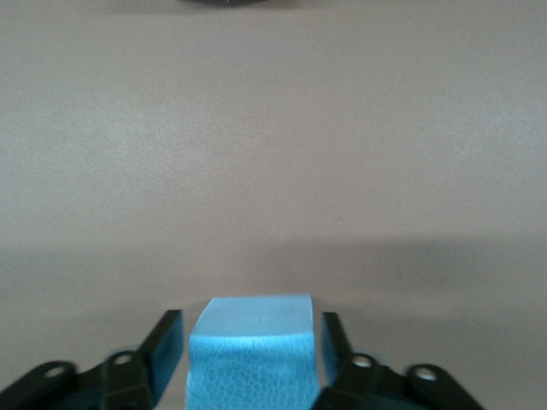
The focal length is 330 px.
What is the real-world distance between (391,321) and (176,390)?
5.40 inches

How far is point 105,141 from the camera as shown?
19.9 centimetres

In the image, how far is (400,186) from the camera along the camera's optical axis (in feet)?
0.640

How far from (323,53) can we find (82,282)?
0.201 metres

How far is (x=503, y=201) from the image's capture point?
0.635 feet

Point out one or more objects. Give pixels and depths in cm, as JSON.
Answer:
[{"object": "block", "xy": [252, 360], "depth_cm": 13.3}]

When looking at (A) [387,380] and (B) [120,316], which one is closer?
(A) [387,380]

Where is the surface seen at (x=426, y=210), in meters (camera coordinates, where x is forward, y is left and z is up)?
(0.195, -0.089, -0.002)

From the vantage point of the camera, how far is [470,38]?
0.192 metres

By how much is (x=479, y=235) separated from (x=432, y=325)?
0.200ft

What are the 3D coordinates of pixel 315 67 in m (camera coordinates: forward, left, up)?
(0.195, -0.024, 0.082)

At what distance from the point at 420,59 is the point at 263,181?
117 mm

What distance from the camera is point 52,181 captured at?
0.200 meters

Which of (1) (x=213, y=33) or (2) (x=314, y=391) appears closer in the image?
(2) (x=314, y=391)

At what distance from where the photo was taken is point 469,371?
7.71 inches

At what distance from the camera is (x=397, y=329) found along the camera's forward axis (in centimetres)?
19.7

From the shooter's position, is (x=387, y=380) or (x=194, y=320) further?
(x=194, y=320)

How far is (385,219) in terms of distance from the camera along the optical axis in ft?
0.641
